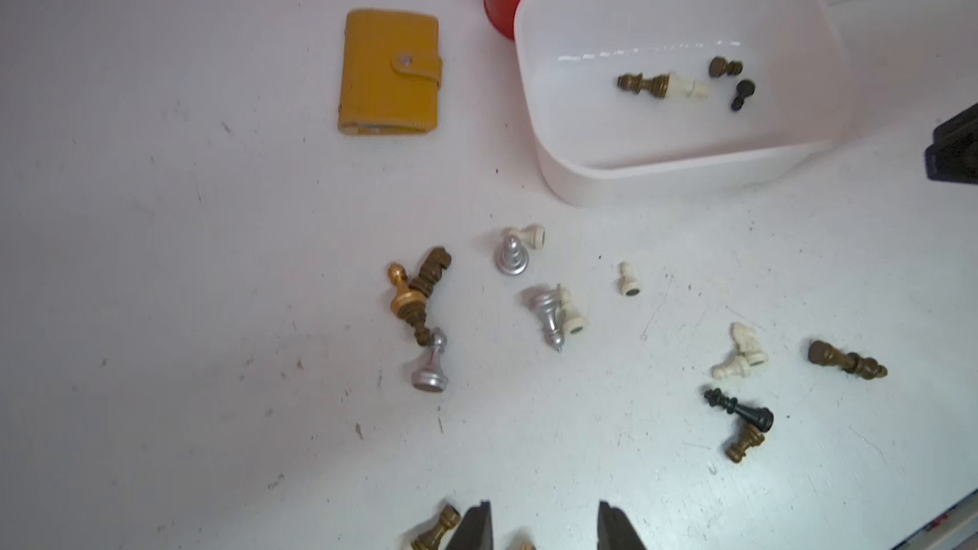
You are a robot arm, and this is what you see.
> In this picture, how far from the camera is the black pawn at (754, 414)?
About 0.275 m.
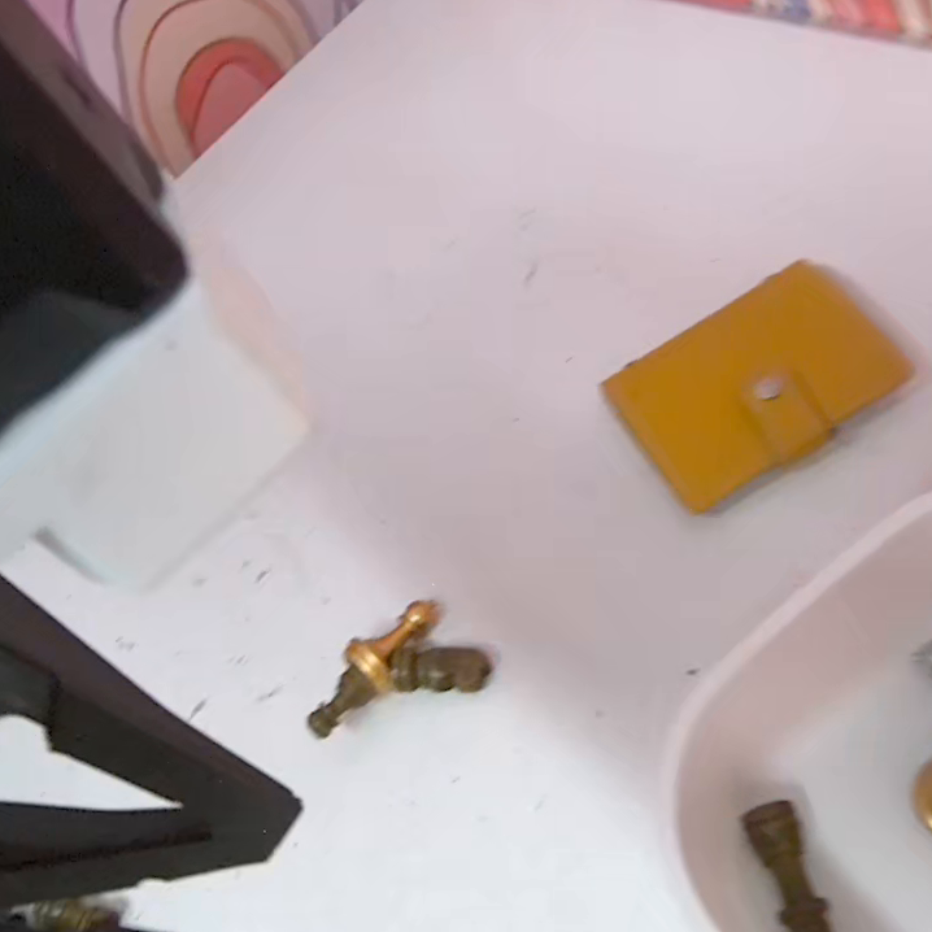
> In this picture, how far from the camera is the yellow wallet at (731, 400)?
About 0.369 m.
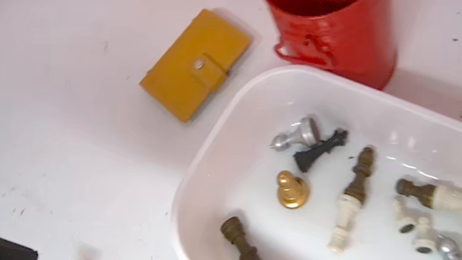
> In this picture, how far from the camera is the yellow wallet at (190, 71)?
About 0.420 m.
